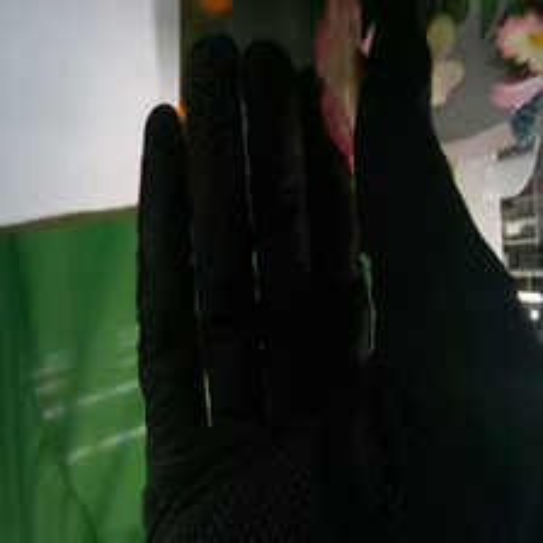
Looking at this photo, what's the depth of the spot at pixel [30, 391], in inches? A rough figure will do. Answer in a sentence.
The camera is separated from the spot at pixel [30, 391] by 40 in.
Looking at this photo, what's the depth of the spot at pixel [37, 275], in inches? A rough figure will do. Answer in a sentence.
The camera is separated from the spot at pixel [37, 275] by 41 in.
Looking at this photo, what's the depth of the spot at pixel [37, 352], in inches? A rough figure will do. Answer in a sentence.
The camera is separated from the spot at pixel [37, 352] by 40 in.
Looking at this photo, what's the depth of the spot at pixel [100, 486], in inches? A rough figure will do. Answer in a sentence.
The camera is separated from the spot at pixel [100, 486] by 44 in.
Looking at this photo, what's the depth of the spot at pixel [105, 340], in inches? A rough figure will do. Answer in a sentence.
The camera is separated from the spot at pixel [105, 340] by 44 in.
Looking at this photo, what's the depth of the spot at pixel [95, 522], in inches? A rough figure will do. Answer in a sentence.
The camera is separated from the spot at pixel [95, 522] by 44 in.
